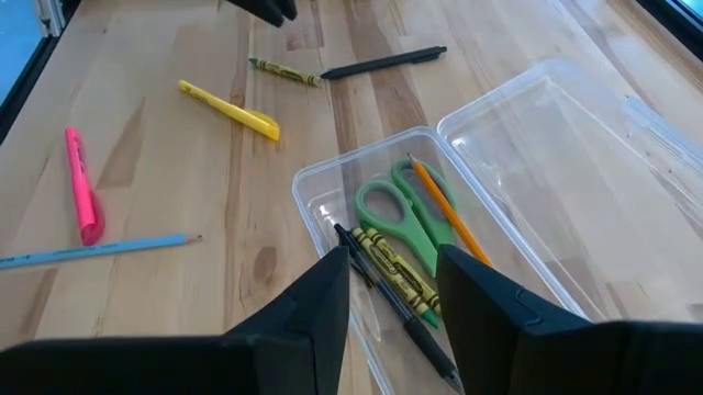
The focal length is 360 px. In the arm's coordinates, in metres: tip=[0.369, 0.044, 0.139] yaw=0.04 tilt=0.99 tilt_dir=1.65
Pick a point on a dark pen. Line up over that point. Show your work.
Dark pen: at (413, 327)
Going straight down, the gripper lands at: (387, 365)
Offset right in the picture ≈ 0.018 m
Offset up in the picture ≈ 0.021 m
Picture right, in the arm's axes = (cos(yaw), sin(yaw)) = (cos(0.04), sin(0.04)) = (0.999, 0.040)
Picture up, in the arm's axes = (-sin(yaw), cos(yaw)) = (-0.040, 0.999)
Move = offset right * picture right + offset up * picture up = 0.018 * (0.999, 0.040) + 0.021 * (-0.040, 0.999) = (0.017, 0.022) m
Target = tip + move = (0.369, 0.044) + (0.017, 0.022) = (0.386, 0.066) m
Distance to move = sqrt(0.017^2 + 0.022^2) = 0.028 m
Already lined up (within 0.02 m)? 0.028 >= 0.02, so no
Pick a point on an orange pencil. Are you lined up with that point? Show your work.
Orange pencil: at (467, 237)
Going straight down, the gripper lands at: (387, 365)
Offset right in the picture ≈ 0.065 m
Offset up in the picture ≈ 0.088 m
Picture right, in the arm's axes = (cos(yaw), sin(yaw)) = (cos(0.04), sin(0.04)) = (0.999, 0.040)
Picture up, in the arm's axes = (-sin(yaw), cos(yaw)) = (-0.040, 0.999)
Move = offset right * picture right + offset up * picture up = 0.065 * (0.999, 0.040) + 0.088 * (-0.040, 0.999) = (0.061, 0.091) m
Target = tip + move = (0.369, 0.044) + (0.061, 0.091) = (0.430, 0.135) m
Distance to move = sqrt(0.061^2 + 0.091^2) = 0.110 m
Lined up (within 0.02 m)? 0.110 >= 0.02, so no
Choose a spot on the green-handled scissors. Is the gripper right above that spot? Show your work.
Green-handled scissors: at (423, 226)
Going straight down, the gripper lands at: (387, 365)
Offset right in the picture ≈ 0.032 m
Offset up in the picture ≈ 0.099 m
Picture right, in the arm's axes = (cos(yaw), sin(yaw)) = (cos(0.04), sin(0.04)) = (0.999, 0.040)
Picture up, in the arm's axes = (-sin(yaw), cos(yaw)) = (-0.040, 0.999)
Move = offset right * picture right + offset up * picture up = 0.032 * (0.999, 0.040) + 0.099 * (-0.040, 0.999) = (0.028, 0.100) m
Target = tip + move = (0.369, 0.044) + (0.028, 0.100) = (0.397, 0.144) m
Distance to move = sqrt(0.028^2 + 0.100^2) = 0.104 m
Lined up (within 0.02 m)? 0.104 >= 0.02, so no
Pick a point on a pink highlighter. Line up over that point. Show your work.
Pink highlighter: at (89, 209)
Going straight down, the gripper lands at: (387, 365)
Offset right in the picture ≈ -0.236 m
Offset up in the picture ≈ 0.113 m
Picture right, in the arm's axes = (cos(yaw), sin(yaw)) = (cos(0.04), sin(0.04)) = (0.999, 0.040)
Picture up, in the arm's axes = (-sin(yaw), cos(yaw)) = (-0.040, 0.999)
Move = offset right * picture right + offset up * picture up = -0.236 * (0.999, 0.040) + 0.113 * (-0.040, 0.999) = (-0.240, 0.103) m
Target = tip + move = (0.369, 0.044) + (-0.240, 0.103) = (0.129, 0.147) m
Distance to move = sqrt((-0.240)^2 + 0.103^2) = 0.261 m
Already lined up (within 0.02 m)? 0.261 >= 0.02, so no
